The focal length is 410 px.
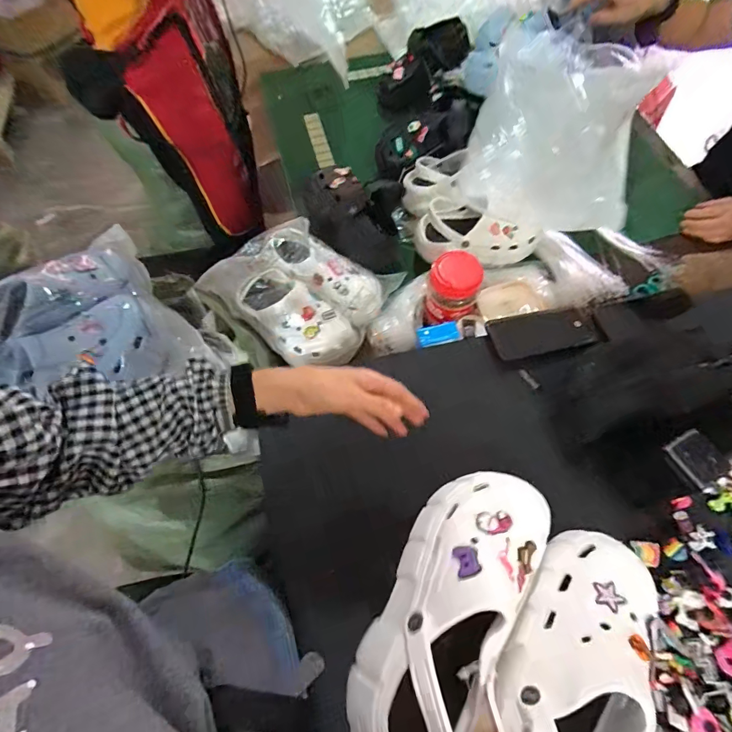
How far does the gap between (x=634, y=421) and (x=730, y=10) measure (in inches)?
36.57

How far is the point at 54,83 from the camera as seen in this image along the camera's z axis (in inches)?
58.66

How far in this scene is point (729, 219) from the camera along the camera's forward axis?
0.809 m

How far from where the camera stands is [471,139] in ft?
2.599

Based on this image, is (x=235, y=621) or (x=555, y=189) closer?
(x=235, y=621)

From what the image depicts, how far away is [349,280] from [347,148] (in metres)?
0.756

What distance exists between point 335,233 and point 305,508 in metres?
0.506

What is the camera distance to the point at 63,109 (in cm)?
154.9

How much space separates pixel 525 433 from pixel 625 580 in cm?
25.1

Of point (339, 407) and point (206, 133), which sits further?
point (206, 133)

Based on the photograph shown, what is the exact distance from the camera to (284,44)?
116.4 cm

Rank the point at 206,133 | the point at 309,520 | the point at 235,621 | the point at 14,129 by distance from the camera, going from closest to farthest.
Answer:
1. the point at 235,621
2. the point at 309,520
3. the point at 206,133
4. the point at 14,129

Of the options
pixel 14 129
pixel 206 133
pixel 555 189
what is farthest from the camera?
pixel 14 129

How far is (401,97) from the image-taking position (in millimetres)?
1116

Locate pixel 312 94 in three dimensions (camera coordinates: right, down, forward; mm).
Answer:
(-144, -734, 1112)

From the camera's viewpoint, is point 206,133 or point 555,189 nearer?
point 555,189

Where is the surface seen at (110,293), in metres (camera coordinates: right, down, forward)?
(-0.345, -0.097, 0.554)

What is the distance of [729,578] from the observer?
0.485 m

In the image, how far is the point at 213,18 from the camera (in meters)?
1.066

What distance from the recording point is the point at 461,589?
328mm

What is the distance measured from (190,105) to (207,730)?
1108mm

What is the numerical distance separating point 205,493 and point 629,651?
0.546 m

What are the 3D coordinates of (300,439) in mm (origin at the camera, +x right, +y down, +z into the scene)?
(-107, 121, 675)
